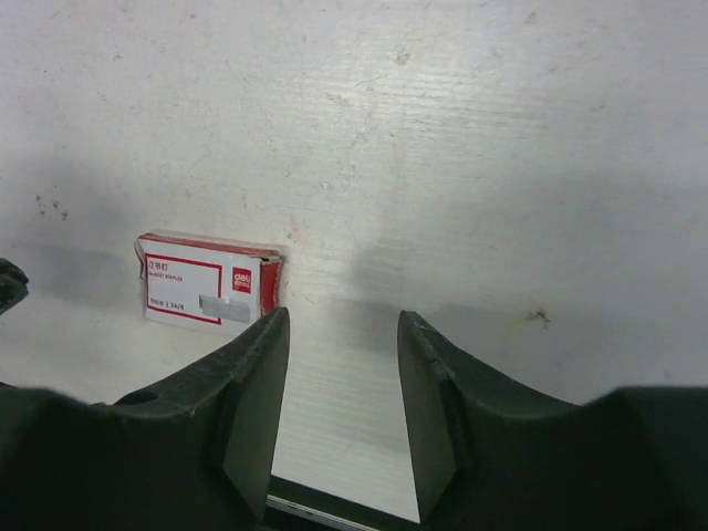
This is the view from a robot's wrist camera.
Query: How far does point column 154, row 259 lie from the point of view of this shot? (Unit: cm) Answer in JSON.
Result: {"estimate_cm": 19.6}
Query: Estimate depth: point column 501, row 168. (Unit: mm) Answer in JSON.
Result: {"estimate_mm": 151}
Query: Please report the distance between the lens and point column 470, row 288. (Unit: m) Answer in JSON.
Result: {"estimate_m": 0.163}
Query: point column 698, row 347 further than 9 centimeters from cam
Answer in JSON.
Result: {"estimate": true}
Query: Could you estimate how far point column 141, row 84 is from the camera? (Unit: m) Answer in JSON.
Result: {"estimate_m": 0.191}
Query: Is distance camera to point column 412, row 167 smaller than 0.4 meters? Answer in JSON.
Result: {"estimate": true}
